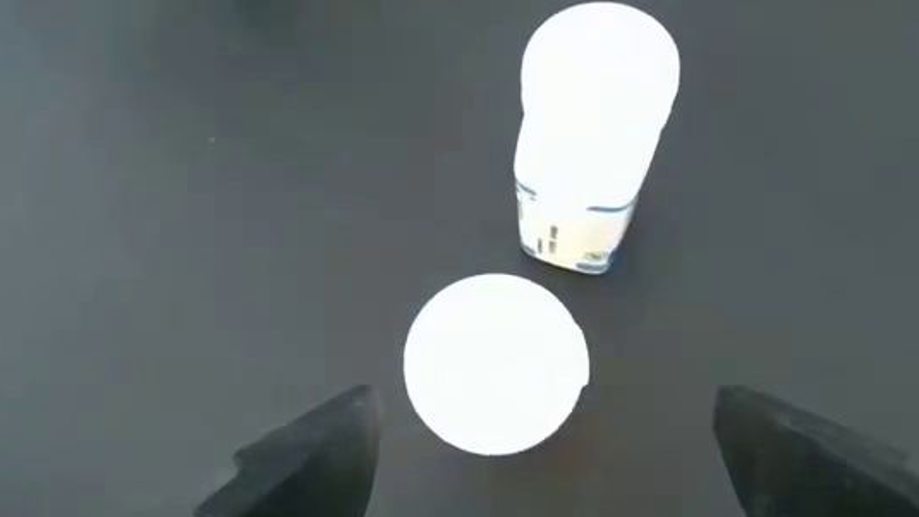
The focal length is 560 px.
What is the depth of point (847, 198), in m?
0.21
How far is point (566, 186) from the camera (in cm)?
15.2
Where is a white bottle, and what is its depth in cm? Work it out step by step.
Pixel: (602, 59)
Opposite edges: (524, 112), (651, 155)
Apparent size = √((651 - 524)² + (155 - 112)²) = 134 px
Real size ≈ 3.5 cm
Distance = focal length × real size / apparent size = 560 × 3.5 / 134 = 14.6 cm
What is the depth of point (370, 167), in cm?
23.1
